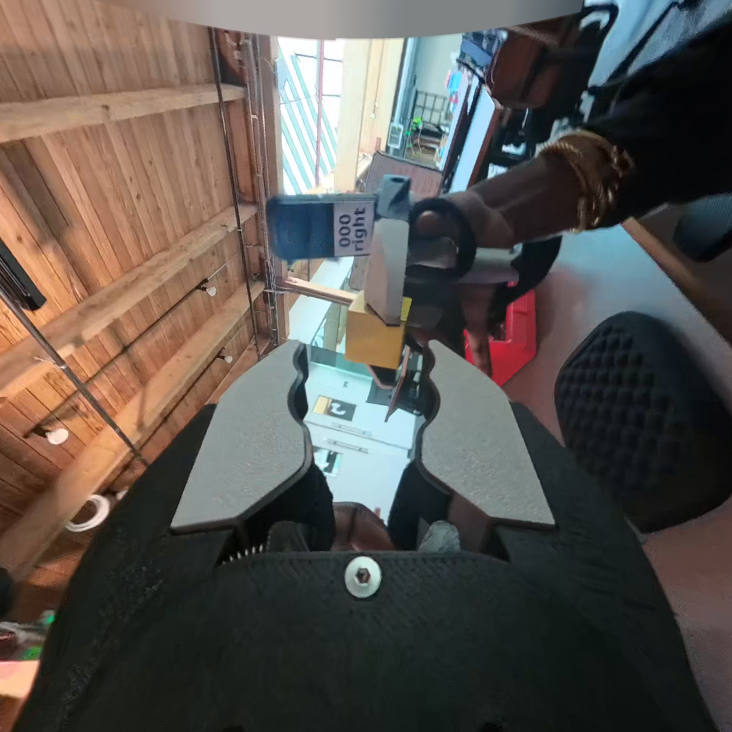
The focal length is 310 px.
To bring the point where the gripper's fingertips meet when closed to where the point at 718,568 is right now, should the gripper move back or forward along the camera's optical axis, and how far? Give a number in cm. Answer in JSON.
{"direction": "forward", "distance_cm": 3.2}

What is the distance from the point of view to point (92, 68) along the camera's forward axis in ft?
7.147

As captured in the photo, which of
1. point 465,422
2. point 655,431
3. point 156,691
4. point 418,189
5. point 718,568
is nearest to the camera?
point 156,691

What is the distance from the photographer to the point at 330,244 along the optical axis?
24.0 centimetres

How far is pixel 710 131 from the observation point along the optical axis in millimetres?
198

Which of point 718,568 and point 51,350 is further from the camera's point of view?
point 51,350

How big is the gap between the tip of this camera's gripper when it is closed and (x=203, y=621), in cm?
11.2

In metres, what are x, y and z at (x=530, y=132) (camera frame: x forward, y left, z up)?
(1.773, -0.947, 1.346)

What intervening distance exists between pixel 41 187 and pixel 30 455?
202.3 centimetres

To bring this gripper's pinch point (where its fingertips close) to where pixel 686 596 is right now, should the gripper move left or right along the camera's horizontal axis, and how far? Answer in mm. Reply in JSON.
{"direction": "right", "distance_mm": 195}

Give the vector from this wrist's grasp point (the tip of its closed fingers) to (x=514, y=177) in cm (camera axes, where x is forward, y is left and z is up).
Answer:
(8.0, -10.9, 12.8)

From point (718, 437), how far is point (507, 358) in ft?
0.948

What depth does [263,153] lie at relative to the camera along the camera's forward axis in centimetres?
385.0

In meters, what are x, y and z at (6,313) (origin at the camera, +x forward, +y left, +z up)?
(2.064, 2.417, 0.352)

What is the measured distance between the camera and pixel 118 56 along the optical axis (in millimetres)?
2312

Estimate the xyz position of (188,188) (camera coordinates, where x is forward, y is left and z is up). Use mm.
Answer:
(3365, 1944, 1944)

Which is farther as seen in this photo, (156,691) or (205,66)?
(205,66)

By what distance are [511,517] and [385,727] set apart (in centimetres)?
3.9

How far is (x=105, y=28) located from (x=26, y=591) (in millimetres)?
4570

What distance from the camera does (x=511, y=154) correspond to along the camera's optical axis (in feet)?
7.473

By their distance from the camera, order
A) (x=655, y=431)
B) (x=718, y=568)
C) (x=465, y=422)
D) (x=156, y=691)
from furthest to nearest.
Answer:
(x=655, y=431) → (x=718, y=568) → (x=465, y=422) → (x=156, y=691)

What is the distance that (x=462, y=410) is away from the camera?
8.8 centimetres

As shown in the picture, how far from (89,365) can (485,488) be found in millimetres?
3682

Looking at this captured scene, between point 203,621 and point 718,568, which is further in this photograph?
point 718,568

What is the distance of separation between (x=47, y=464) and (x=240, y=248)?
3.163m

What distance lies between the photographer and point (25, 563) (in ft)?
7.631

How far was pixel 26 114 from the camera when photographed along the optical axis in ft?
5.714
